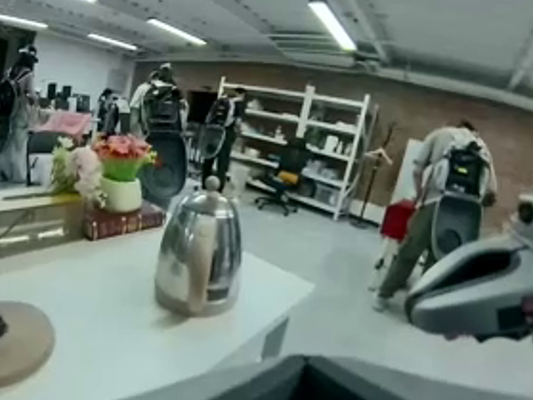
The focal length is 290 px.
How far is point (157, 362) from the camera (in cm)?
34.2
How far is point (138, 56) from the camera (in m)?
5.534
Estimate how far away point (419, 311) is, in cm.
18.6
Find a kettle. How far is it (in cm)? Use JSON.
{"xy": [199, 253], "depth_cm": 41.7}
